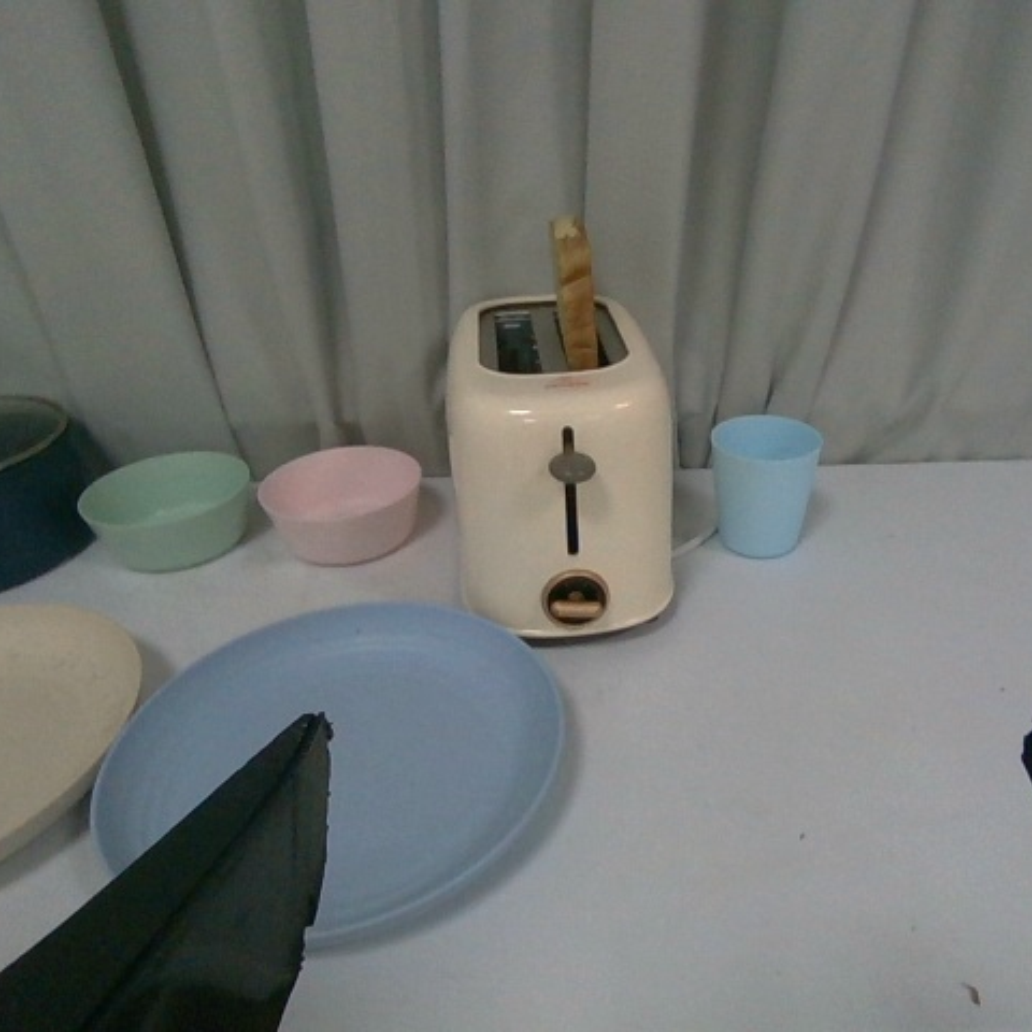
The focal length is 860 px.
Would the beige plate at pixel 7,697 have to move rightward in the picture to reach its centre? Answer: yes
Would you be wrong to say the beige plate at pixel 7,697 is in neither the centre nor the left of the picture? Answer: yes
